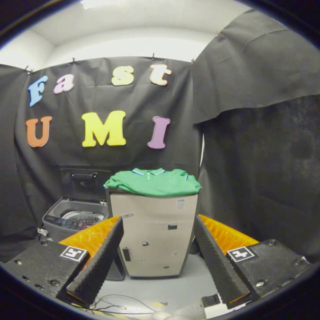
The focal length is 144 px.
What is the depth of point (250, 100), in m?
0.569
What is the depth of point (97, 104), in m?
1.001
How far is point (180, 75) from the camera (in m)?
1.086
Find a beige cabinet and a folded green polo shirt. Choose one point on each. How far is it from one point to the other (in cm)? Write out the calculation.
Beige cabinet: pixel (155, 236), depth: about 56.3 cm
Folded green polo shirt: pixel (153, 183), depth: about 61.3 cm
Offset in the image plane: about 28.0 cm
Depth offset = 61.3 - 56.3 = 5.0 cm
Total distance = sqrt(offset in the image plane^2 + depth offset^2) = sqrt(28.0^2 + 5.0^2) = 28.4 cm
